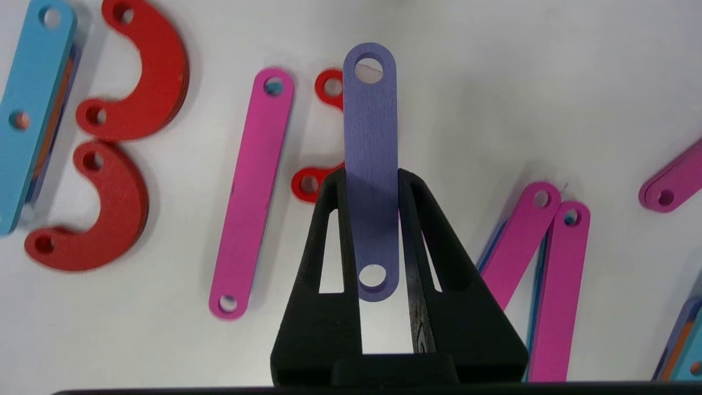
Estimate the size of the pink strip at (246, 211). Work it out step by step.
Physical span ~ 13.1 cm
Edges: (223, 318), (278, 68)
Apparent span = sqrt((278 - 223)**2 + (318 - 68)**2) = 256 px
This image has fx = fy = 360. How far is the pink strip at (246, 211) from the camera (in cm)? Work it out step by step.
Depth = focal length * physical span / apparent span = 360 * 13.1 / 256 = 18.4 cm
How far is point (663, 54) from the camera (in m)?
0.189
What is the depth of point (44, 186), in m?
0.182
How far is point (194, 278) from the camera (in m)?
0.191
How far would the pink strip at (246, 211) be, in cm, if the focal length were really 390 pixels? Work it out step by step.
Depth = focal length * physical span / apparent span = 390 * 13.1 / 256 = 20.0 cm
